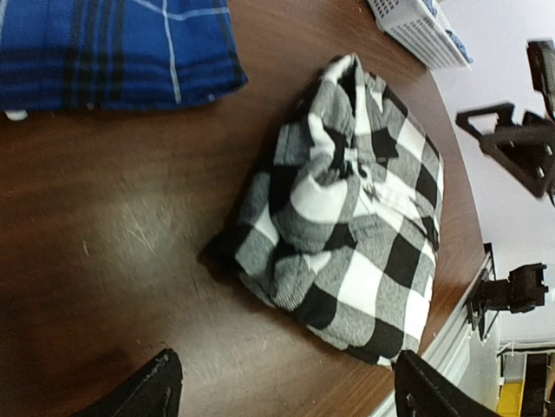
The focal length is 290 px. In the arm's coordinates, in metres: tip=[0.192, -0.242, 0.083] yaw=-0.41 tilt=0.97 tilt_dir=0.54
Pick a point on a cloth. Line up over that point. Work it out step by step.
Cloth: at (332, 241)
Going straight down, the gripper lands at: (199, 343)
Error right in the picture: about 0.058 m
Error up in the picture: about 0.061 m
Picture right, in the arm's axes = (cos(yaw), sin(yaw)) = (cos(-0.41), sin(-0.41)) = (0.917, -0.399)
Picture up, in the arm's axes = (-sin(yaw), cos(yaw)) = (0.399, 0.917)
Move = error right * picture right + error up * picture up = 0.058 * (0.917, -0.399) + 0.061 * (0.399, 0.917) = (0.078, 0.033) m
Goal = tip + move = (0.192, -0.242) + (0.078, 0.033) = (0.270, -0.209) m
Length of the move = sqrt(0.078^2 + 0.033^2) = 0.085 m
Lined up before the move (within 0.02 m)? 0.085 >= 0.02, so no
